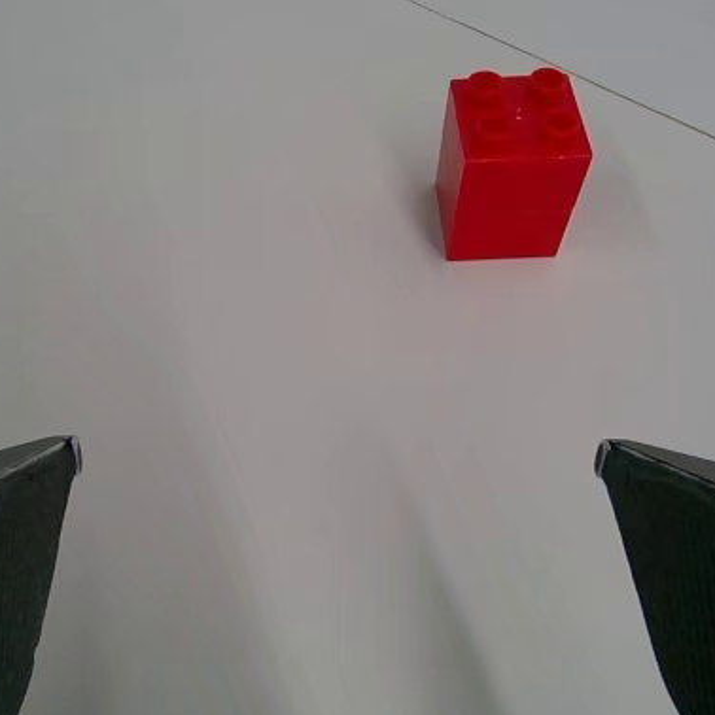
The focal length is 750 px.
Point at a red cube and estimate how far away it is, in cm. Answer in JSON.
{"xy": [517, 144], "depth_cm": 18.3}
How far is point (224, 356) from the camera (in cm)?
19.5
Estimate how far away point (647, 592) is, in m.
0.089
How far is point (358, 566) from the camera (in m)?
0.161
